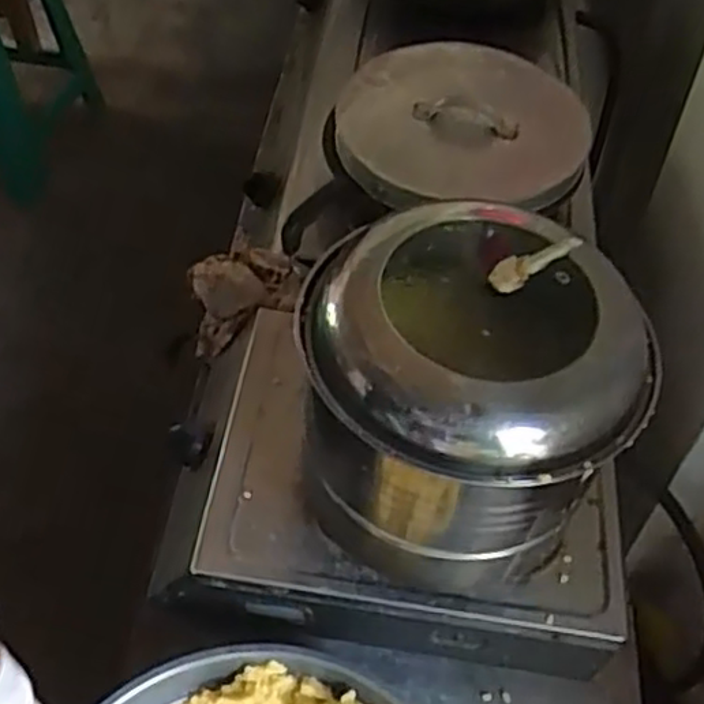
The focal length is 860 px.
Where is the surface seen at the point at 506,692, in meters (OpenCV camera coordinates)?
(0.128, 0.283, 0.719)

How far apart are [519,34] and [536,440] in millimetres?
731

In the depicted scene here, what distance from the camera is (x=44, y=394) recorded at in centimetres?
163.9

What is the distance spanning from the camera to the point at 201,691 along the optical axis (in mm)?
622

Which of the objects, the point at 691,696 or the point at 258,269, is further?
the point at 691,696

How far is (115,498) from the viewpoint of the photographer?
5.357 ft

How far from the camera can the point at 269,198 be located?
3.200 ft

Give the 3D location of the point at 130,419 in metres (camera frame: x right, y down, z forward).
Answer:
(-0.430, 0.131, 1.651)

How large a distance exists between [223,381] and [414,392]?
1.173 ft

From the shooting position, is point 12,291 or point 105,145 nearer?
point 12,291

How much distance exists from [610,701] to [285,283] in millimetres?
477

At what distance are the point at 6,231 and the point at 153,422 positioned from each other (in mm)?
475

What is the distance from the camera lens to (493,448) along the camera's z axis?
506 mm

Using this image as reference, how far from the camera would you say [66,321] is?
5.476ft

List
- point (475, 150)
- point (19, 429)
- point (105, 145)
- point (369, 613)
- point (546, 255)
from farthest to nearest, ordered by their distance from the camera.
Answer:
point (105, 145) → point (19, 429) → point (475, 150) → point (369, 613) → point (546, 255)

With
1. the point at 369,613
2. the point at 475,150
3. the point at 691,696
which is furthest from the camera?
the point at 691,696

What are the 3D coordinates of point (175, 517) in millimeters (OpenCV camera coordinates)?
(-157, 148, 759)

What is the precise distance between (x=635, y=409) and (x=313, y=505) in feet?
0.855

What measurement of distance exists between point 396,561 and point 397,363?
6.86 inches

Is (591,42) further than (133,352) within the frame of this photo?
No

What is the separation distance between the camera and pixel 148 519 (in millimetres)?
1632

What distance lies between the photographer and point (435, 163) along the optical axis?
0.825 meters

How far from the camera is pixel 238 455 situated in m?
0.741
